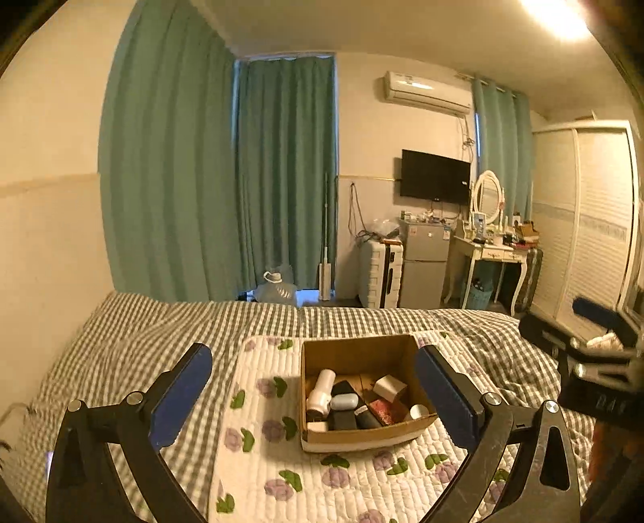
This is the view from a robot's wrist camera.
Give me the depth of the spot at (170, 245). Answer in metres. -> 1.211
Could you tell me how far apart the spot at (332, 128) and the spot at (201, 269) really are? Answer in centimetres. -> 163.7
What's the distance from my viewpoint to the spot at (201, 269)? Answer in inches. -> 60.2
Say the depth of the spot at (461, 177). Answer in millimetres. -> 1925
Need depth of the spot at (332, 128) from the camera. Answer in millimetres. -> 1964
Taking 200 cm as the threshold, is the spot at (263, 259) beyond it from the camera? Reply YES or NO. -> YES
